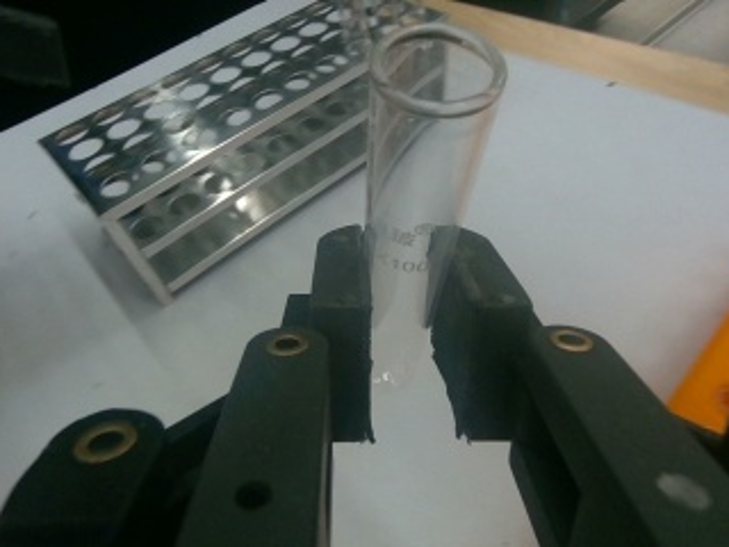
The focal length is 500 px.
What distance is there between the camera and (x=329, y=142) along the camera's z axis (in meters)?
0.315

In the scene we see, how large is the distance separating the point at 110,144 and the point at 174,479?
25.8 centimetres

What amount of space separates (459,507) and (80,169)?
9.74 inches

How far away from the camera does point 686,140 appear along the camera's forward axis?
12.41 inches

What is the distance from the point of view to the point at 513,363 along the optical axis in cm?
8.1

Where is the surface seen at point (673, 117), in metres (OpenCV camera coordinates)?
(0.208, -0.105, 0.331)

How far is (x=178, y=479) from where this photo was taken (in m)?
0.063

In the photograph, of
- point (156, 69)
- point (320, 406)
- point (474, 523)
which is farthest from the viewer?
point (156, 69)

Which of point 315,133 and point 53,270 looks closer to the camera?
point 315,133

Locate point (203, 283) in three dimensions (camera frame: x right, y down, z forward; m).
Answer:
(-0.096, 0.006, 0.295)

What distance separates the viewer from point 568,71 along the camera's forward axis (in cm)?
38.4

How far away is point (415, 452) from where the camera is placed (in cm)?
21.3

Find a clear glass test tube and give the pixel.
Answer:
(424,192)

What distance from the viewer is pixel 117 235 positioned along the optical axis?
0.246 m

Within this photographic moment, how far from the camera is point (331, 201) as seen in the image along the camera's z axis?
326 millimetres

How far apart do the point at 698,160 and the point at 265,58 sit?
0.275m

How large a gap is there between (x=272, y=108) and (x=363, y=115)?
65 mm

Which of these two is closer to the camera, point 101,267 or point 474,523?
point 474,523
